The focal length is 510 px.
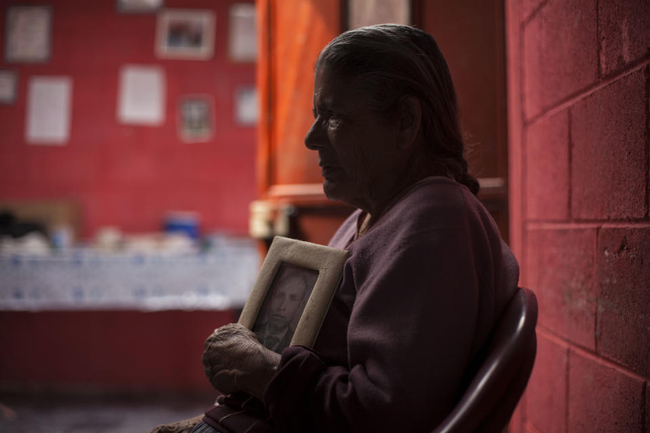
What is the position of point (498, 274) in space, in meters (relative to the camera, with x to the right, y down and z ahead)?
(0.28, 0.09, 0.81)

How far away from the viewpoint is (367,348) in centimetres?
71

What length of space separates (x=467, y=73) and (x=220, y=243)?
216 centimetres

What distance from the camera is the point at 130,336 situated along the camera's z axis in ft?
11.9

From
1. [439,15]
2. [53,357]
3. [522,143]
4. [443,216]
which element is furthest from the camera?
[53,357]

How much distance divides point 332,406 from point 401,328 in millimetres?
160

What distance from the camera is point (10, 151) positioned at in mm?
3781

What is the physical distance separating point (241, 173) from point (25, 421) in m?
2.10

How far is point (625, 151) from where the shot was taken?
0.94m

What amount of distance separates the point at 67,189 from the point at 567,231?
358 centimetres

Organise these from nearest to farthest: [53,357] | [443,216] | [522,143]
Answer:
[443,216] < [522,143] < [53,357]

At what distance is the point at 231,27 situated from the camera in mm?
3812

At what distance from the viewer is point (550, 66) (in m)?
1.31

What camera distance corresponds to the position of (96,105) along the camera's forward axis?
150 inches

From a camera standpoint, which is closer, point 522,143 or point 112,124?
point 522,143

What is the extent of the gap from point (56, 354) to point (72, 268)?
91cm

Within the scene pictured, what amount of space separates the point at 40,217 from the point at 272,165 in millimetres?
2401

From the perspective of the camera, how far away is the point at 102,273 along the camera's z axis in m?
3.11

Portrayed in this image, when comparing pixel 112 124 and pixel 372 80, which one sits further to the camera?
pixel 112 124

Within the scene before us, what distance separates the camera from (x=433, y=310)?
0.69 meters

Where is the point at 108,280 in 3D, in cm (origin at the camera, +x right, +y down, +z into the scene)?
(-132, 39, 311)

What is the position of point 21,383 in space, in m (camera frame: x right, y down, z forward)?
(-2.14, 1.18, 3.59)

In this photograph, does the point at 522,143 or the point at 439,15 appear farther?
the point at 439,15
